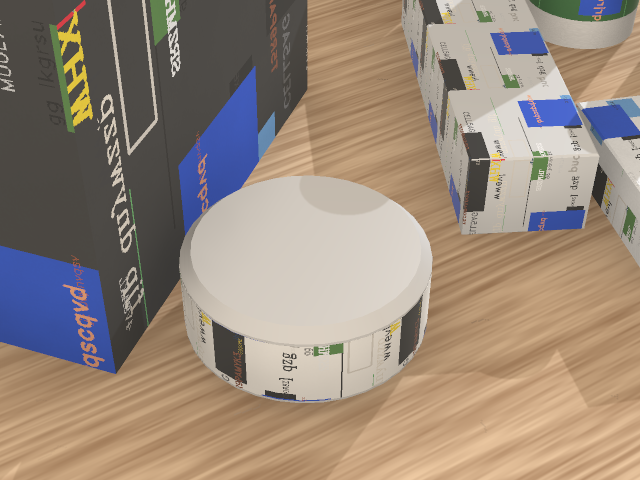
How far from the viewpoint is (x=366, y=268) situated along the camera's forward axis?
1.160 feet

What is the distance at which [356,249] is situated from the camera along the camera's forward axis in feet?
1.183

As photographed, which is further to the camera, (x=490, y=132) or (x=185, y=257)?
(x=490, y=132)

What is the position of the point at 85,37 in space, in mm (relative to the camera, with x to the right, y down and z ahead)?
(-64, -55, 294)

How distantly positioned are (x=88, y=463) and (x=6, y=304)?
63 mm

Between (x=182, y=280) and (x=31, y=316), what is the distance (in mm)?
52

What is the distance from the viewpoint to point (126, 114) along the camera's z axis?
0.328m

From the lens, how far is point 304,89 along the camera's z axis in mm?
494

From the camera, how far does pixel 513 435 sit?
346 mm

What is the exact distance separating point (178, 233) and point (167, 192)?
2.3 cm

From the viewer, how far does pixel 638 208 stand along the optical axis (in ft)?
1.315

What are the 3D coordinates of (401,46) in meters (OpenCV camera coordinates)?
(0.040, -0.095, 0.530)

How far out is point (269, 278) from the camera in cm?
35.0

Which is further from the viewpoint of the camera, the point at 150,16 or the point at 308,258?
the point at 308,258

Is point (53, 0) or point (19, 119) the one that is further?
point (19, 119)

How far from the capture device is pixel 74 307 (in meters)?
0.349

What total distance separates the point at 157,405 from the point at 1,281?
0.065 meters

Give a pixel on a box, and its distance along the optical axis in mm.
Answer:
(500, 116), 419 mm
